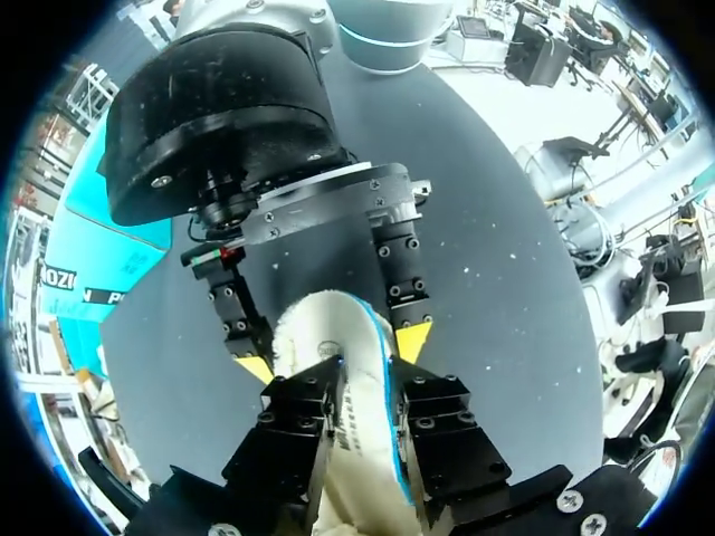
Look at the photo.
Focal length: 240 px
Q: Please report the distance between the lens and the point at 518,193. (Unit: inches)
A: 6.6 in
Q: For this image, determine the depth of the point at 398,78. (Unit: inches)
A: 8.3 in
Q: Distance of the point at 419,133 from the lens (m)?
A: 0.190 m
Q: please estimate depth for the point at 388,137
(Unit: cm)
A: 19.2 cm
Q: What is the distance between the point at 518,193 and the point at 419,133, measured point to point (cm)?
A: 10.7 cm
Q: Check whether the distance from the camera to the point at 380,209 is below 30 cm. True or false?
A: true
